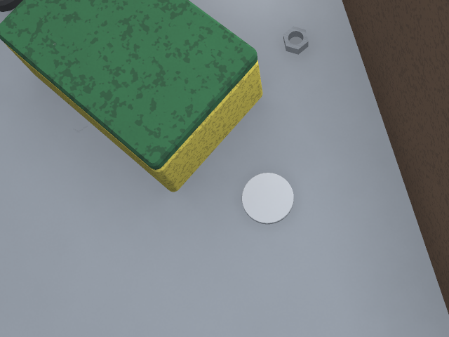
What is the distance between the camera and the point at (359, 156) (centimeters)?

25.3 cm

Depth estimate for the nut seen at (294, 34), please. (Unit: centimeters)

26.9 cm

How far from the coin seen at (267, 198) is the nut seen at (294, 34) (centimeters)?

7.3 cm

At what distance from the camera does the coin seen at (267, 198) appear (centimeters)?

25.0 cm

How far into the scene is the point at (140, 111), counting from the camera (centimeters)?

22.7 cm

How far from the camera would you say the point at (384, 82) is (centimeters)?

23.7 cm

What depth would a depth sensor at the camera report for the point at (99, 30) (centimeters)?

23.8 cm

